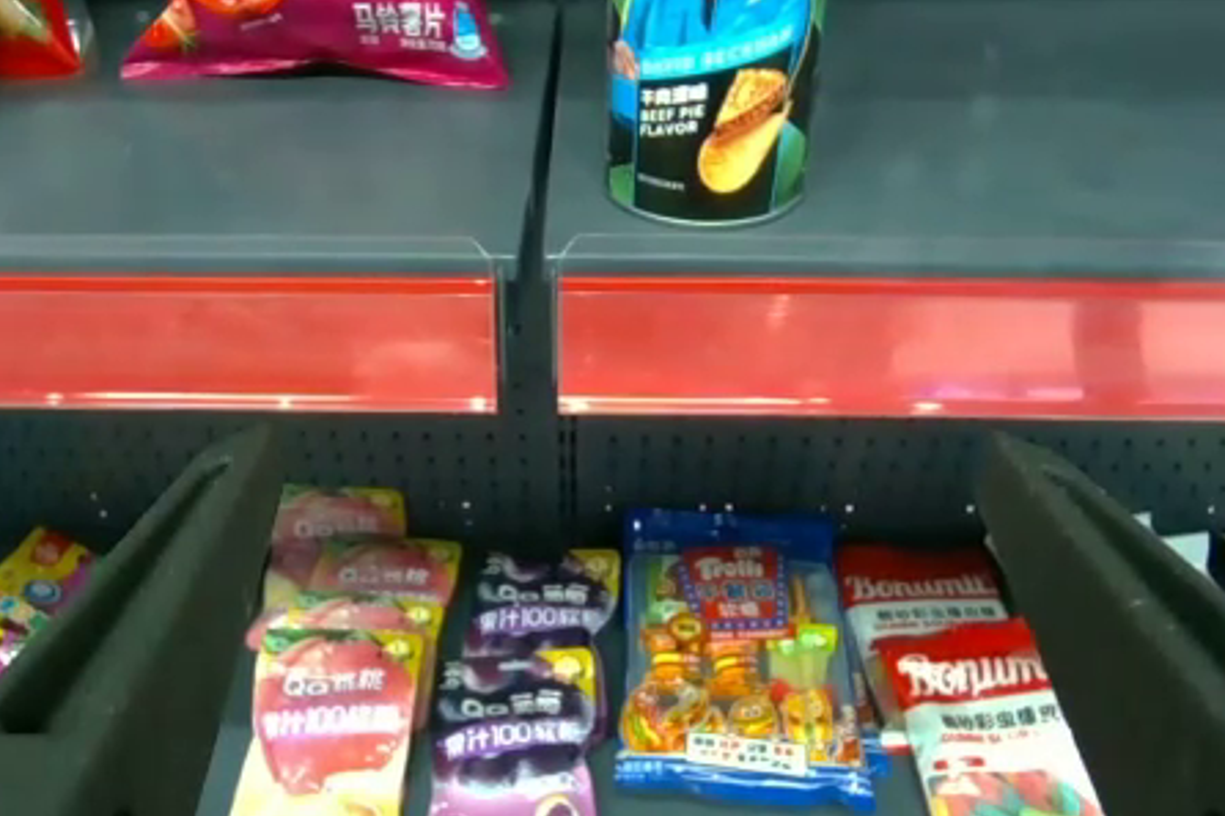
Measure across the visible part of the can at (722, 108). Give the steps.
Actual size ≈ 5.9 cm
Endpoints: (611, 108), (811, 108)
Size in the image = 811 - 611 = 200 px
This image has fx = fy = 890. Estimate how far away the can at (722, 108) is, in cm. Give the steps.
Distance from the camera = focal length * actual size / size in the image = 890 * 5.9 / 200 = 26.3 cm
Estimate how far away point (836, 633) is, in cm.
62.8
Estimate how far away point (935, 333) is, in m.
0.250
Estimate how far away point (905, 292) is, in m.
0.247
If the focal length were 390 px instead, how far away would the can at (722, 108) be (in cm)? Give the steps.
Distance from the camera = focal length * actual size / size in the image = 390 * 5.9 / 200 = 11.5 cm
